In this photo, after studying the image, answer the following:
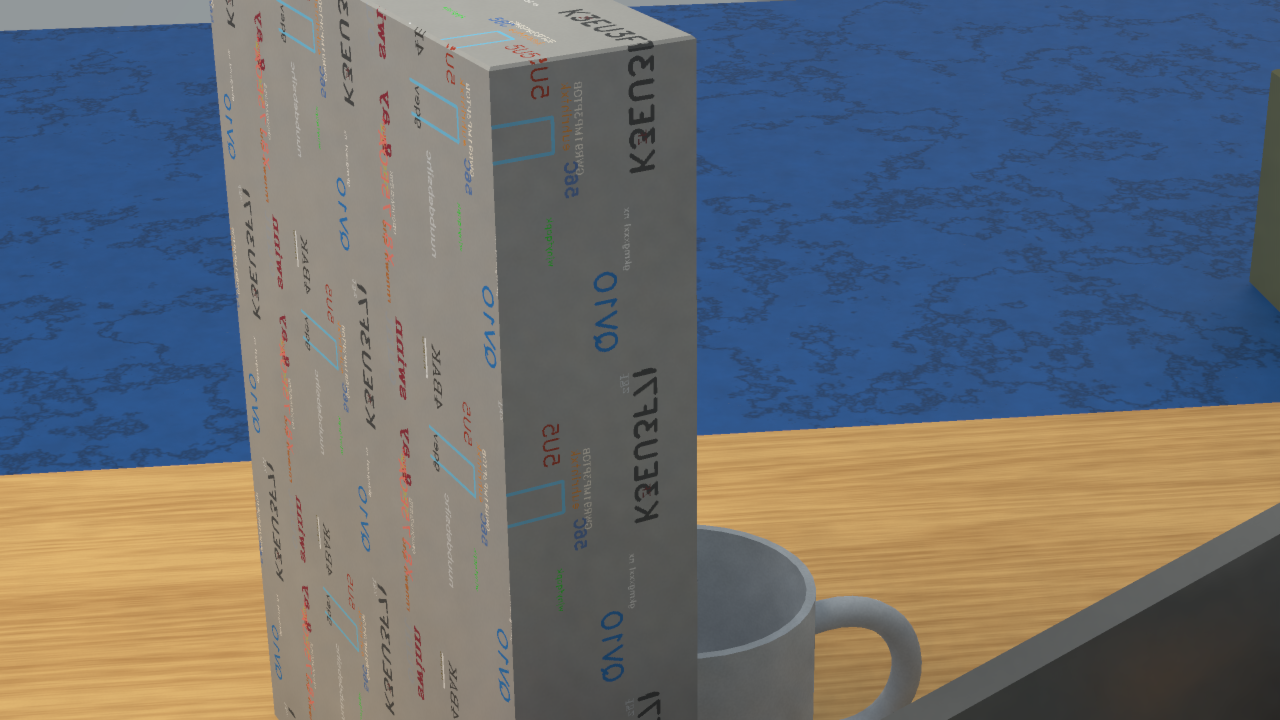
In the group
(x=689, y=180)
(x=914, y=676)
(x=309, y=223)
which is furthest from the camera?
(x=914, y=676)

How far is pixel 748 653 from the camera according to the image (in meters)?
0.654

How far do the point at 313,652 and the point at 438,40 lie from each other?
265 millimetres

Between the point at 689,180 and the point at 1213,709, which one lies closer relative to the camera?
the point at 689,180

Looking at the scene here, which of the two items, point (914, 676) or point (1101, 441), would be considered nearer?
point (914, 676)

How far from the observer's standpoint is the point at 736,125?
406.5cm

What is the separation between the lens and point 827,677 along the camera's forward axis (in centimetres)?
78.8

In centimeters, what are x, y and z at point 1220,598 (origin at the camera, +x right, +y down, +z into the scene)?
(16.3, 6.7, 61.2)

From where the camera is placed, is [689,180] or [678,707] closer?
[689,180]

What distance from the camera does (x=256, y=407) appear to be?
711 mm

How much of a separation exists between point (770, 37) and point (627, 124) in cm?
417.9

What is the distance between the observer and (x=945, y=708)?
543mm

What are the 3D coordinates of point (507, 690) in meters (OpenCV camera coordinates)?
(-0.034, 0.085, 0.562)

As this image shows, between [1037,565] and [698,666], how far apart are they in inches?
10.01

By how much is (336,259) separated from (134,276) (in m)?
2.860

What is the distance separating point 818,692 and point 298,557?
19.7 cm

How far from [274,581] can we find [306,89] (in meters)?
0.200

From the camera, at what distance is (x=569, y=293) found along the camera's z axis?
20.63 inches

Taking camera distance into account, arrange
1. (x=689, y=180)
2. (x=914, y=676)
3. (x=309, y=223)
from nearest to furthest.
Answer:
1. (x=689, y=180)
2. (x=309, y=223)
3. (x=914, y=676)

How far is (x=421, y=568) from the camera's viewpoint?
60.1 centimetres

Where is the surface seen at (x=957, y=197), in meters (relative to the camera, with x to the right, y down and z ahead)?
(0.535, -0.274, 3.677)

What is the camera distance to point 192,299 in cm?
329.1

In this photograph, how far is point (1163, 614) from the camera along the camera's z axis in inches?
23.37
